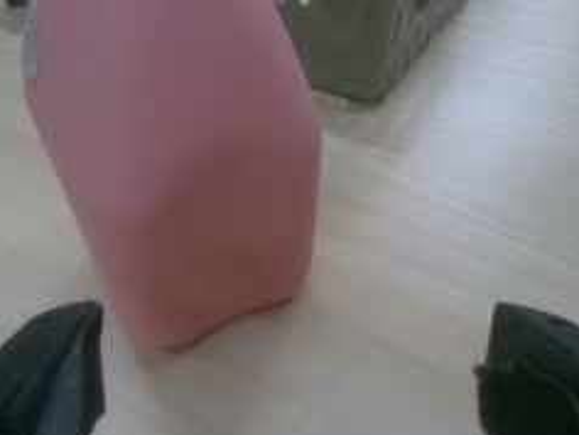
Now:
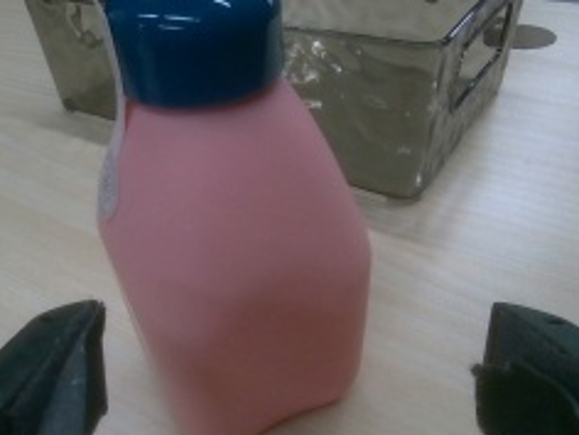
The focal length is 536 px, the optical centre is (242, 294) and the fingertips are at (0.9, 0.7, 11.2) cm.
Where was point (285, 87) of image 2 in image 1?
out of view
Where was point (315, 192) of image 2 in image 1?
[259, 59]
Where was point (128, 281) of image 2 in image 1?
[58, 156]
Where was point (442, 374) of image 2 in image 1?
[395, 275]
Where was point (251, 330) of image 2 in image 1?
[192, 211]
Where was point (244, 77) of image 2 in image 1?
out of view
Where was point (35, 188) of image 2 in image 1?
out of view
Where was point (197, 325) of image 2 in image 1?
[132, 200]
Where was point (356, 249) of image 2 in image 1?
[305, 129]
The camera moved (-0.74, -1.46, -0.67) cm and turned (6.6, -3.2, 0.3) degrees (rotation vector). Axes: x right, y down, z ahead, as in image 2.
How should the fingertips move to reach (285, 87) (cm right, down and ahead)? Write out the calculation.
Same point in image 1: out of view, so can't triangulate
Depth: about 12.1 cm
Right of the camera = (x - centre x) * depth / focal length = (285 - 242) * 12.1 / 536 = 1.0 cm
Down from the camera = (y - centre y) * depth / focal length = (87 - 294) * 12.1 / 536 = -4.7 cm
From the fingertips = (right, down, depth) - fingertips = (1.0, -4.7, 12.1) - (0.9, 0.7, 11.2) = (0.1, -5.4, 0.9) cm
Between the fingers? no
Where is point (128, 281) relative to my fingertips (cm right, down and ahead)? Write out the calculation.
Same point in image 1: (58, 156)
Lens distortion: small
Without the rotation = (58, 156) rotated by (-6.6, 3.2, -0.3) degrees = (94, 223)
Parallax in y = 223 - 281 = -58 px
Pixels from centre = 223 - 294 = -71 px
Depth = (focal length * move down - pixels from centre * move ahead) / parallax = (536 * (-1.46) - (-71) * (-0.67)) / (-58) = (-782.56 - 47.57) / (-58) = -830.13 / (-58) = 14.3 cm
Right of the camera = (x - centre x) * depth / focal length = (128 - 242) * 14.3 / 536 = -3.0 cm
Down from the camera = (y - centre y) * depth / focal length = (281 - 294) * 14.3 / 536 = -0.3 cm
From the fingertips = (right, down, depth) - fingertips = (-3.0, -0.3, 14.3) - (0.9, 0.7, 11.2) = (-3.9, -1.0, 3.1) cm
Between the fingers? no
